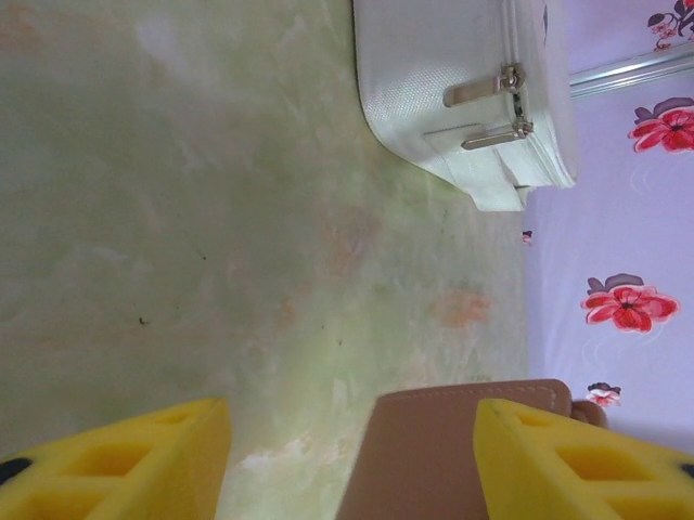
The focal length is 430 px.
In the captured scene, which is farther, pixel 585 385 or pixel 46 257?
pixel 585 385

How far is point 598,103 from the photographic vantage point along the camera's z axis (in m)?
0.694

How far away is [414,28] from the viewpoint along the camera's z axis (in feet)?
0.723

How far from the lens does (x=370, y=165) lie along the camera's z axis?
252 millimetres

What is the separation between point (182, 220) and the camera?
13.9cm

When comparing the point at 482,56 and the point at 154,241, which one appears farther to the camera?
the point at 482,56

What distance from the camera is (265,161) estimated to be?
0.175 m

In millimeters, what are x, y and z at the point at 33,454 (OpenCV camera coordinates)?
(-49, 30, 66)

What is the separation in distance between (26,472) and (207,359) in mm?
84

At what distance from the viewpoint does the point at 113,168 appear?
0.121 meters

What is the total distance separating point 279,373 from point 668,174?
70.4 centimetres

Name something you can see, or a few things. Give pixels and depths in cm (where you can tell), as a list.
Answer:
- case (455, 87): 21.4 cm
- card holder (466, 450)

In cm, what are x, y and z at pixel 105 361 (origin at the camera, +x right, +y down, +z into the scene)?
(-6.6, 2.8, 11.5)

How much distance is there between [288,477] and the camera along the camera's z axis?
0.572 feet

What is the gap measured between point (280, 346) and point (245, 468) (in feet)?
0.153

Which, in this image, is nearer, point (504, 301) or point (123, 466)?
point (123, 466)

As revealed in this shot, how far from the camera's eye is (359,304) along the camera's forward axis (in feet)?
0.757

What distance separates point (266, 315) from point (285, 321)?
0.012 m
